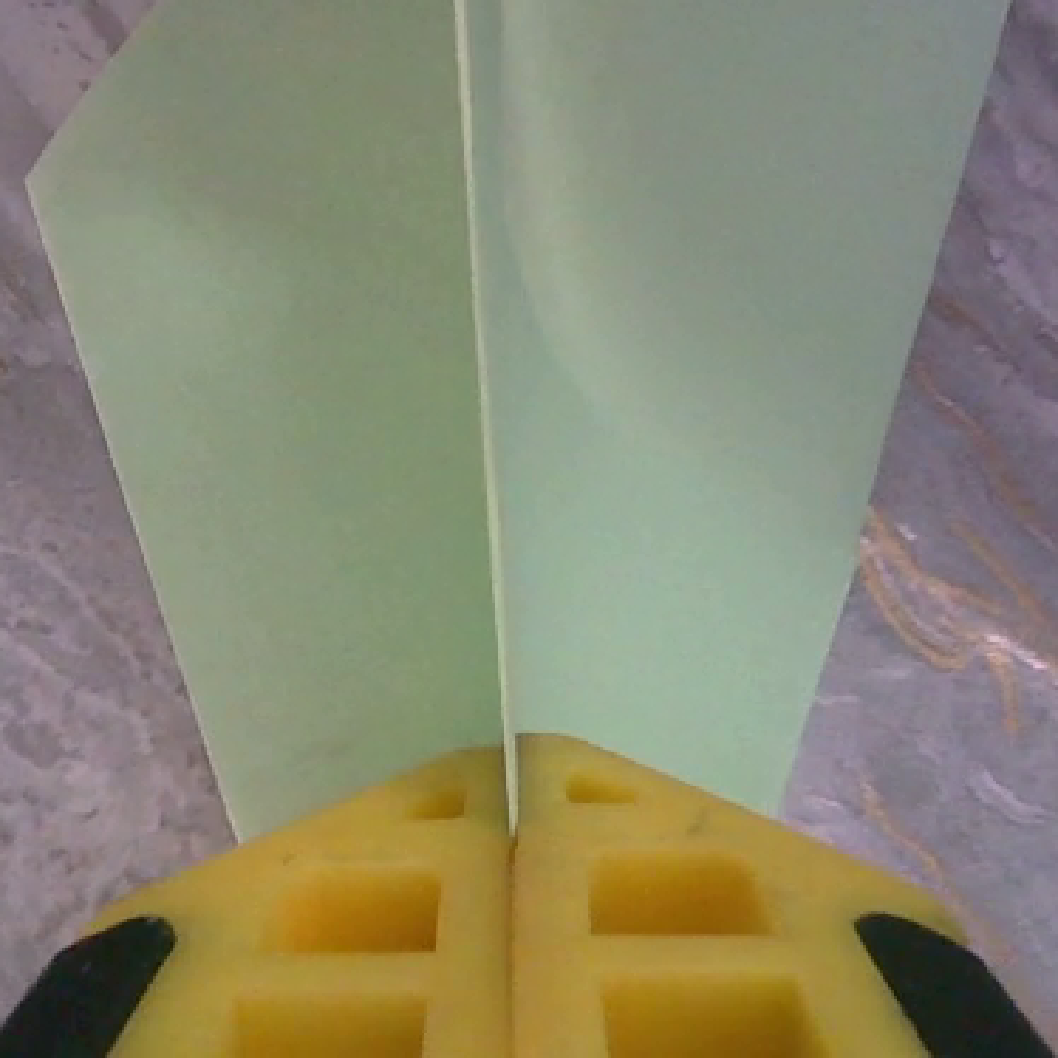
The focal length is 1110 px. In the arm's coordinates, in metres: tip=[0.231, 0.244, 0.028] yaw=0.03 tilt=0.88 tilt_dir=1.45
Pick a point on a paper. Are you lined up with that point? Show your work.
Paper: at (688, 46)
Going straight down, the gripper lands at: (491, 808)
Offset right in the picture ≈ 0.027 m
Offset up in the picture ≈ 0.090 m
Picture right, in the arm's axes = (cos(yaw), sin(yaw)) = (cos(0.03), sin(0.03)) = (1.000, 0.030)
Picture up, in the arm's axes = (-sin(yaw), cos(yaw)) = (-0.030, 1.000)
Move = offset right × picture right + offset up × picture up = 0.027 × (1.000, 0.030) + 0.090 × (-0.030, 1.000) = (0.024, 0.091) m
New position = tip + move = (0.231, 0.244) + (0.024, 0.091) = (0.255, 0.335) m
Distance to move = √(0.024² + 0.091²) = 0.094 m
Lined up (within 0.02 m)? 0.094 ≥ 0.02, so no
